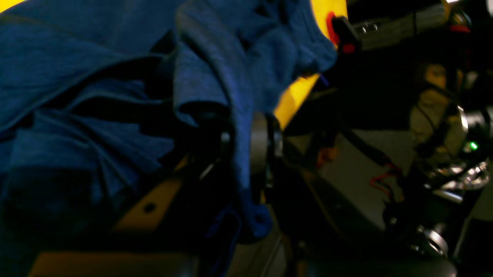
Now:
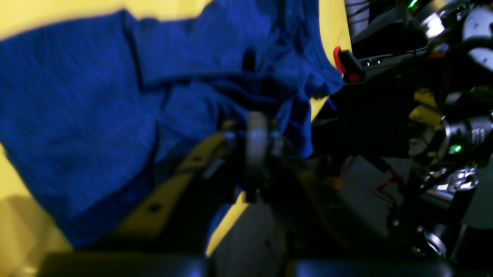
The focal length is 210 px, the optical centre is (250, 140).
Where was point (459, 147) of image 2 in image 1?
[475, 144]
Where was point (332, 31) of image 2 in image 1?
out of view
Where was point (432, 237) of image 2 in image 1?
[433, 236]
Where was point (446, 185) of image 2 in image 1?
[453, 182]
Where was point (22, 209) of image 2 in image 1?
out of view
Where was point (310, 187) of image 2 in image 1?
on the gripper
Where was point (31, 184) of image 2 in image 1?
out of view
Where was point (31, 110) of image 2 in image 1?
out of view
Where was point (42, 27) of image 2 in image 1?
out of view
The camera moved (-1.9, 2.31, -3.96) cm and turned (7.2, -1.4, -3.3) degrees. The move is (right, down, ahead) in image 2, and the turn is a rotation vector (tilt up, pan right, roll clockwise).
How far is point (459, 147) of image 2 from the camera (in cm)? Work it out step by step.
In image 1: (475, 144)
Lens distortion: small
With the camera's turn undone = (475, 144) rotated by (-7.2, 1.4, 3.3) degrees = (488, 185)
Disparity in y = 185 - 147 = 38 px
Pixels from centre = 185 - 140 = 45 px
Depth = (focal length * move down - pixels from centre * move ahead) / disparity = (210 * 2.31 - 45 * (-3.96)) / 38 = (485.1 - (-178.2)) / 38 = 663.3 / 38 = 17.5 cm
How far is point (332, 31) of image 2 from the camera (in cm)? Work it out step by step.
In image 1: out of view, so can't triangulate
Estimated depth: about 42.8 cm
